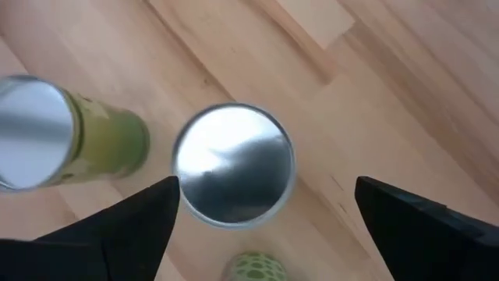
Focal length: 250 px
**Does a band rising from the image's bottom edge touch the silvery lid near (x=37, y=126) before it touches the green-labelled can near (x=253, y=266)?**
No.

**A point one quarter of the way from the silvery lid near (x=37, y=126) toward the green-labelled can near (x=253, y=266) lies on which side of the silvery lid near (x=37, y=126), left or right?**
Right.

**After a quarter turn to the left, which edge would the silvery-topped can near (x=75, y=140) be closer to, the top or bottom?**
Bottom.

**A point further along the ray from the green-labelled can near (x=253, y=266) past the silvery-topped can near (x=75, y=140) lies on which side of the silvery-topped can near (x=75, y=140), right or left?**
Left.

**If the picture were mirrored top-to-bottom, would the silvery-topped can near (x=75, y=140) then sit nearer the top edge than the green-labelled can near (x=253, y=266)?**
No.

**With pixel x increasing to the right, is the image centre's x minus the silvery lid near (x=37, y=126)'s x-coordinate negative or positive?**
Positive.

